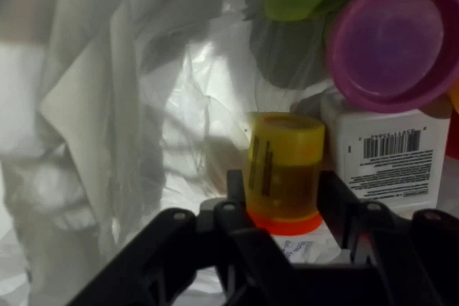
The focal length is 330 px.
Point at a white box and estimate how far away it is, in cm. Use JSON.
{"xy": [386, 169], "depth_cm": 17.0}
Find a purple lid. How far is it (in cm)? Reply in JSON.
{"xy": [400, 46], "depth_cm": 12.4}
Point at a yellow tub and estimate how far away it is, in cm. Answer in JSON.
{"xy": [285, 166], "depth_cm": 14.9}
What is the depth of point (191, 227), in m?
0.12
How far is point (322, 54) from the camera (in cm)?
17.2
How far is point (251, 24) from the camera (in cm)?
16.5
